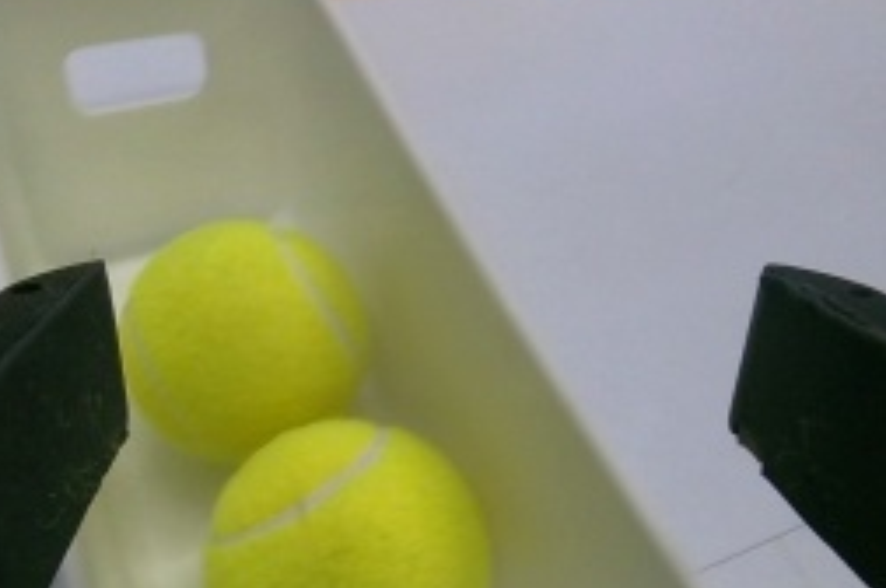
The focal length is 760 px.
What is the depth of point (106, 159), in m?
0.239
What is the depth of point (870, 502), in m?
0.077
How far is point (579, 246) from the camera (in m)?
0.298
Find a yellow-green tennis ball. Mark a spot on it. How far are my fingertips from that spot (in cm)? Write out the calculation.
Where the fingertips would meet: pixel (415, 338), depth ≈ 10.8 cm
Yellow-green tennis ball: pixel (348, 544), depth ≈ 15.8 cm
Forward = object depth − fingertip depth = 15.8 − 10.8 = 5.0 cm
Right of the fingertips ≈ -1.2 cm
Down from the fingertips ≈ 4.0 cm
Distance = √(forward² + right² + down²) = √(5.0² + (-1.2)² + 4.0²) = 6.5 cm
